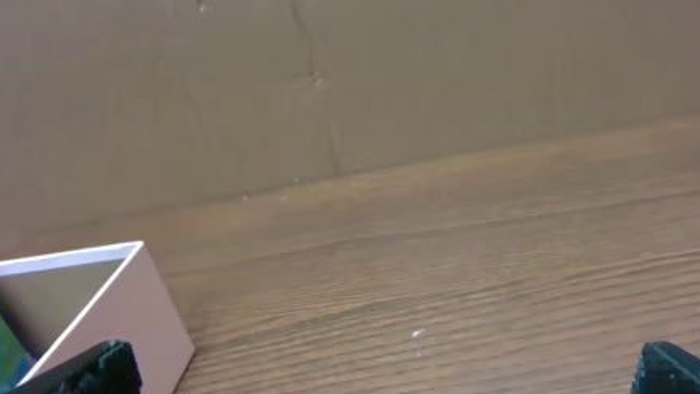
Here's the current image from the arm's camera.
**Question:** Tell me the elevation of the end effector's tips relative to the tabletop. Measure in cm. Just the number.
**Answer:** 19.0

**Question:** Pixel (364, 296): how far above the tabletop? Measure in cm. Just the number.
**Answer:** 0.0

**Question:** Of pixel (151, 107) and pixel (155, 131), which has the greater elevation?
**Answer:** pixel (151, 107)

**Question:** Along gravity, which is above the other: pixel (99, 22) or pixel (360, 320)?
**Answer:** pixel (99, 22)

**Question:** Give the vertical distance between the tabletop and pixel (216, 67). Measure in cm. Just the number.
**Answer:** 16.3

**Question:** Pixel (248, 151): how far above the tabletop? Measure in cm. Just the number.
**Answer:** 5.6

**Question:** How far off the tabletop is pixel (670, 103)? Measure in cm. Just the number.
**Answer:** 2.3

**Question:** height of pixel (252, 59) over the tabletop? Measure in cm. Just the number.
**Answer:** 16.3

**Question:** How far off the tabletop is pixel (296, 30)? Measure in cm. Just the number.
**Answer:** 18.3

